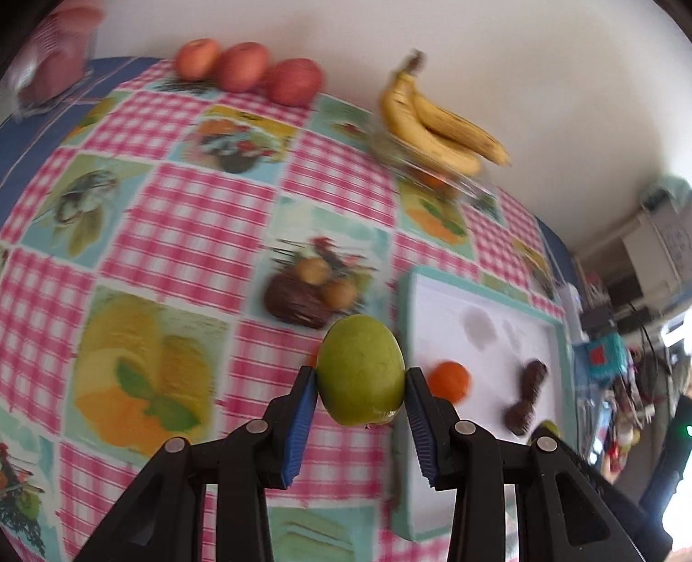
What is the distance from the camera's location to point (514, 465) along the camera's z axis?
5.7cm

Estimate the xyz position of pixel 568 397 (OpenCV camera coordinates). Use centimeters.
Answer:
(31.5, 16.0, 27.8)

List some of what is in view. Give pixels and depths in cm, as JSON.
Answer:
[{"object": "green mango", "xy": [360, 371], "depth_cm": 10.4}, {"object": "white tray", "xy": [554, 326], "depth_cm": 33.4}]

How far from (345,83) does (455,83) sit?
175 mm

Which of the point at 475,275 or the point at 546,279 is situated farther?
the point at 546,279

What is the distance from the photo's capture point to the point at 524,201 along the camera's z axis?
512mm

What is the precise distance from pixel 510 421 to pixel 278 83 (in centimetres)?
47.8

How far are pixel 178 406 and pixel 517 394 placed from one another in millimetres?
338

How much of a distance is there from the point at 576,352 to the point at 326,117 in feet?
1.918

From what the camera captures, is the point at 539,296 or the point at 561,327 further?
the point at 539,296

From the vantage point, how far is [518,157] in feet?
1.412

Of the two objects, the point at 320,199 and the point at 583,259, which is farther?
the point at 583,259

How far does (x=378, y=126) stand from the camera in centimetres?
28.9

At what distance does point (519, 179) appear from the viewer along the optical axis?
18.50 inches

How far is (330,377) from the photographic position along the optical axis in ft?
0.352

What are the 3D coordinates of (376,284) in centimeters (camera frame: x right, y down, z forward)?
(2.8, 0.4, 25.3)

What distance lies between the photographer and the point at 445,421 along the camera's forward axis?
0.077m

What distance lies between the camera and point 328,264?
0.791ft
